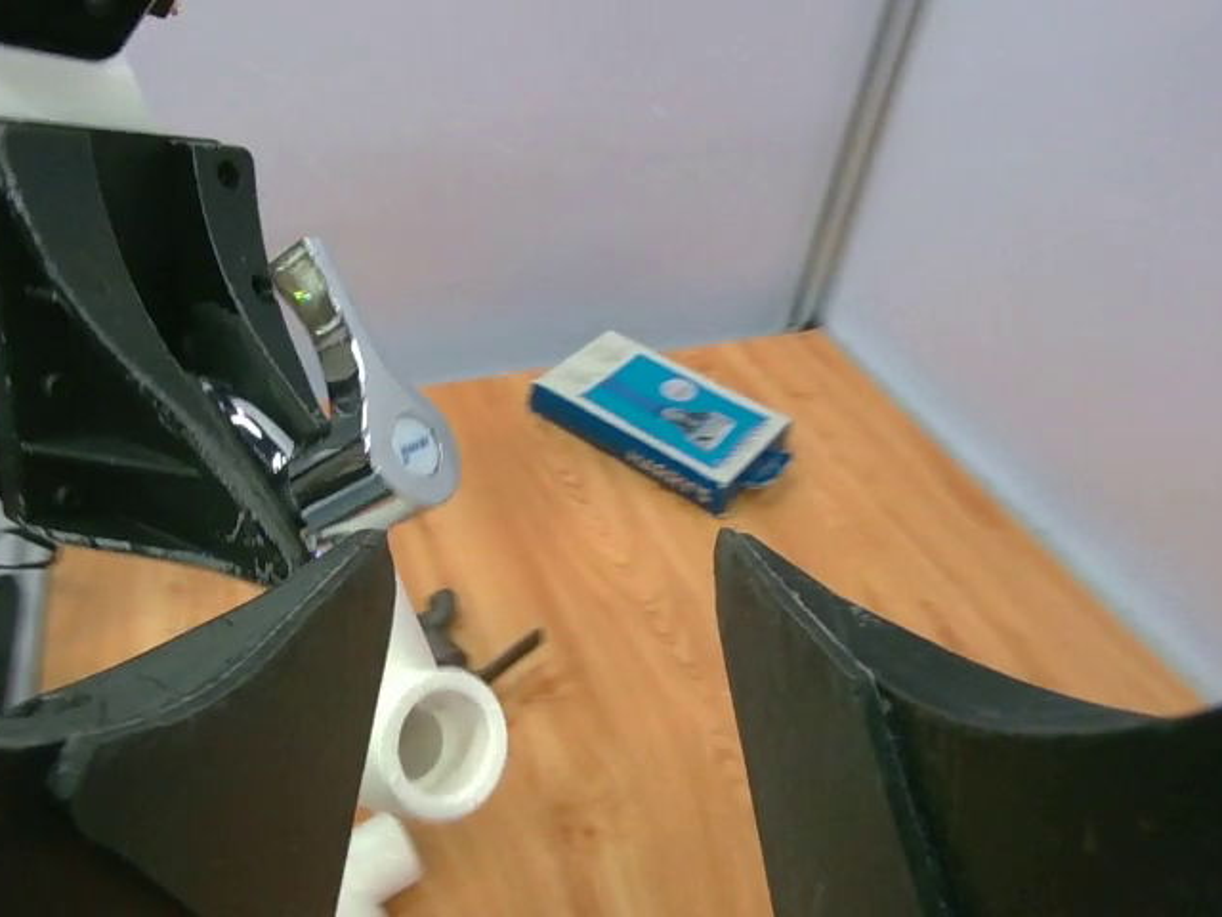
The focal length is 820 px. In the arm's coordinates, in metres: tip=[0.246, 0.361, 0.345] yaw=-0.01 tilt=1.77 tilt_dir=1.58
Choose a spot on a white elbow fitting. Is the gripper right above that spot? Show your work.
White elbow fitting: at (436, 749)
Where the gripper would land: (506, 762)
Gap right in the picture ~ -0.017 m
Gap up in the picture ~ 0.003 m
Picture right, in the arm's axes = (cos(yaw), sin(yaw)) = (cos(-0.01), sin(-0.01)) = (1.000, -0.010)
Picture up, in the arm's axes = (-sin(yaw), cos(yaw)) = (0.010, 1.000)
Move = gap right * picture right + gap up * picture up = -0.017 * (1.000, -0.010) + 0.003 * (0.010, 1.000) = (-0.017, 0.003) m
New position = tip + move = (0.246, 0.361) + (-0.017, 0.003) = (0.229, 0.364) m
Distance to move = sqrt((-0.017)**2 + 0.003**2) = 0.017 m
Lined up (within 0.02 m)? 0.017 < 0.02, so yes
